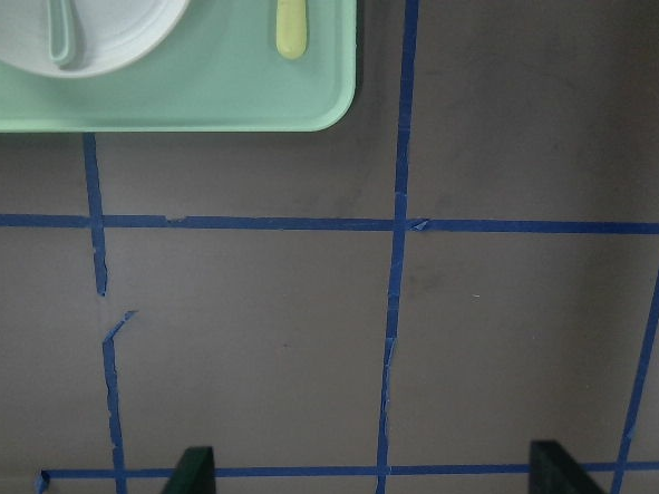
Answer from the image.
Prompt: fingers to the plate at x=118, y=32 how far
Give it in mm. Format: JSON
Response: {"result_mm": 346}

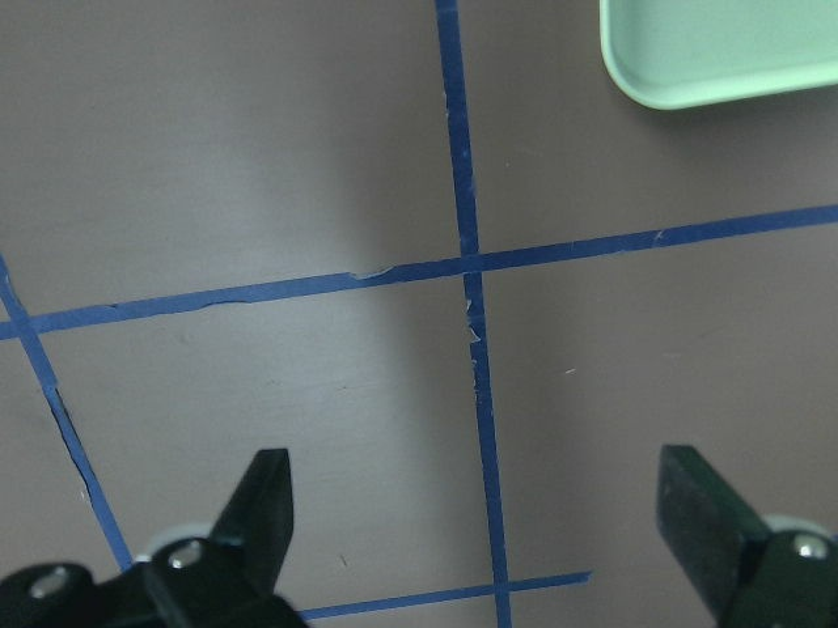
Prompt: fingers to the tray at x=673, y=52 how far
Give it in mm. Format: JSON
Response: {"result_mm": 230}

